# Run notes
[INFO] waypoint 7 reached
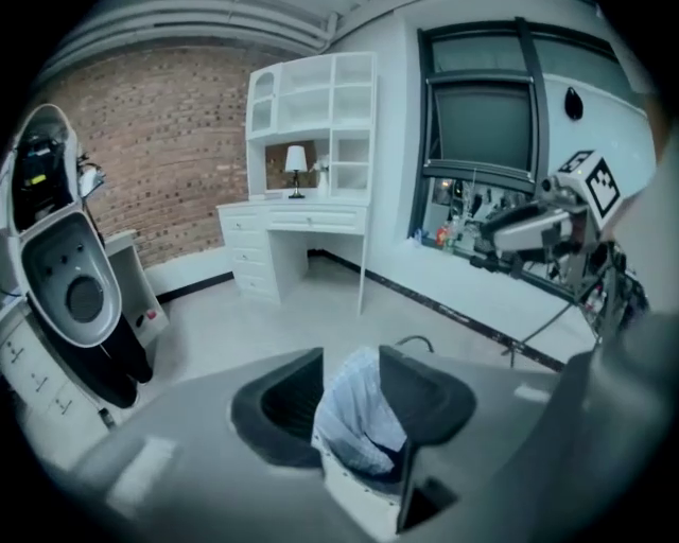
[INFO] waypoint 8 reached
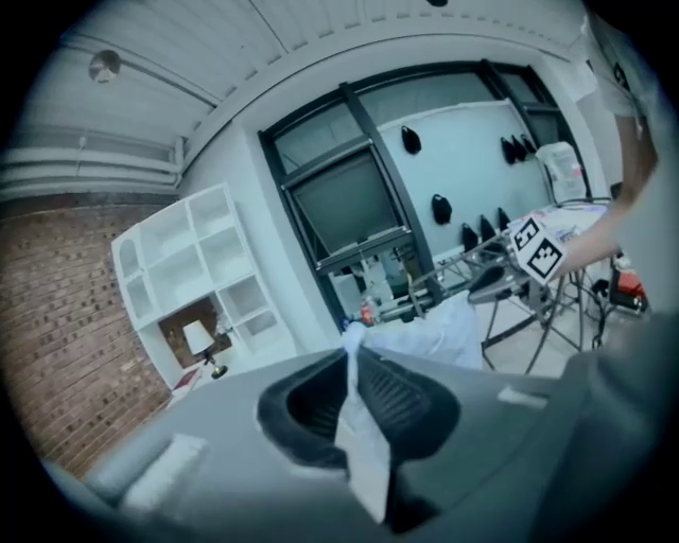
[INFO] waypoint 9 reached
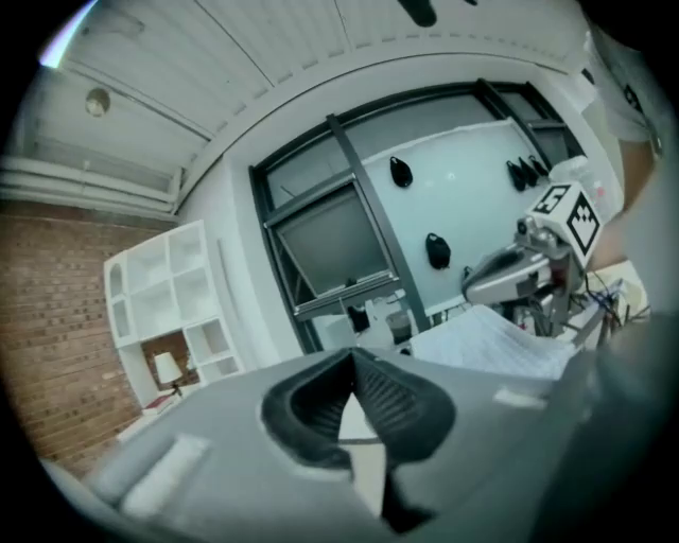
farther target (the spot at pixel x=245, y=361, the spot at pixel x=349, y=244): The spot at pixel x=349, y=244.
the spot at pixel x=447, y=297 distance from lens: 0.98 metres.
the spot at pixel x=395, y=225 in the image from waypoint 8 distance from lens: 1.35 metres.
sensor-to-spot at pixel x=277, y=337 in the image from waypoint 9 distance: 0.99 metres.
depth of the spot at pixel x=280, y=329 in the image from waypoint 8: 1.11 metres.
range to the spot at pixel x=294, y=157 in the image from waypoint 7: 0.94 metres.
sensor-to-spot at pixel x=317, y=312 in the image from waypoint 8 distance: 1.21 metres.
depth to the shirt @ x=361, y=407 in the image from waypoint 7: 0.36 metres.
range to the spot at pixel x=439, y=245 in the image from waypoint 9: 0.95 metres.
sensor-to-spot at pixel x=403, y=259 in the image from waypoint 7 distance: 1.21 metres.
